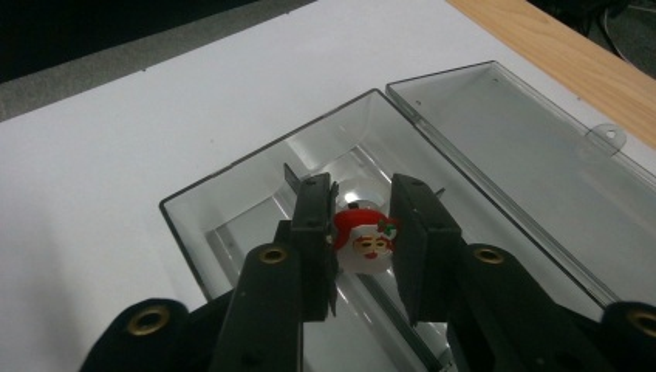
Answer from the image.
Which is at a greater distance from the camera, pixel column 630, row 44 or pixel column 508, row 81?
pixel column 630, row 44
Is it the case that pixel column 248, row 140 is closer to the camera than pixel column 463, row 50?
yep
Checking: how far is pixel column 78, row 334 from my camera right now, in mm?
about 160 mm
